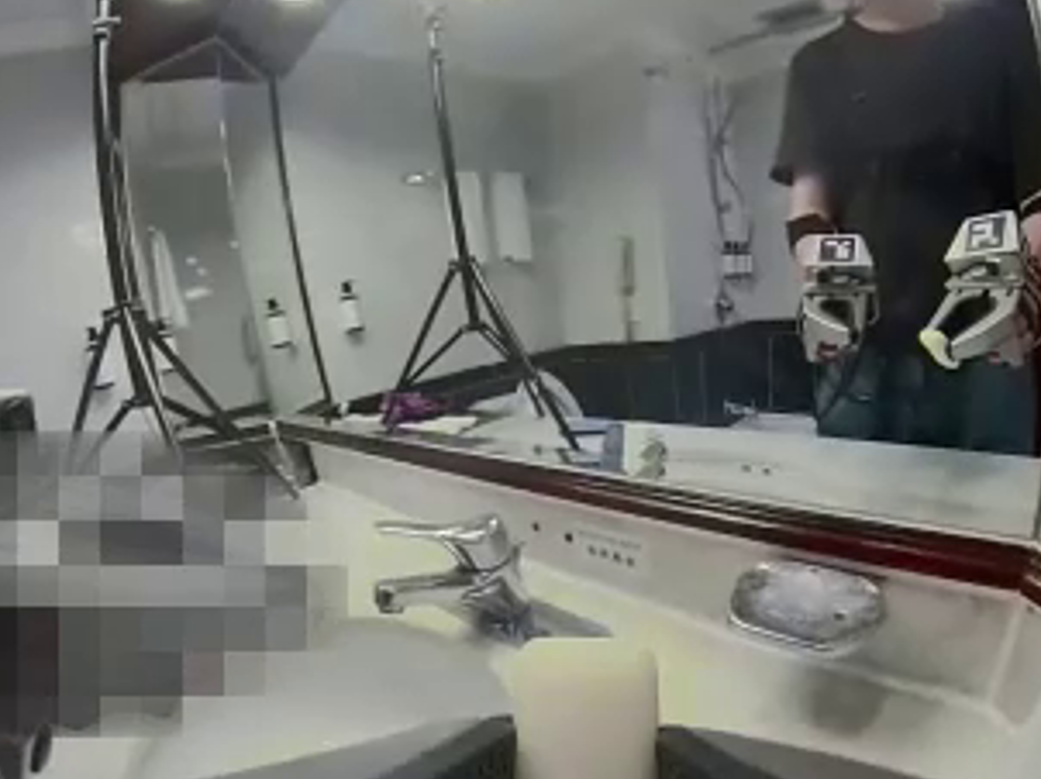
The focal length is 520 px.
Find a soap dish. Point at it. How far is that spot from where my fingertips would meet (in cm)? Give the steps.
Where the fingertips would meet: at (562, 700), depth ≈ 10.7 cm
Soap dish: at (804, 601), depth ≈ 35.1 cm
Forward = object depth - fingertip depth = 35.1 - 10.7 = 24.4 cm
Right of the fingertips ≈ 15.8 cm
Down from the fingertips ≈ 5.1 cm
Distance = √(forward² + right² + down²) = √(24.4² + 15.8² + 5.1²) = 29.5 cm
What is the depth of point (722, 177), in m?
2.217
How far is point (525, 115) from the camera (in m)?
1.996
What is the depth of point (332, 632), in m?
0.544
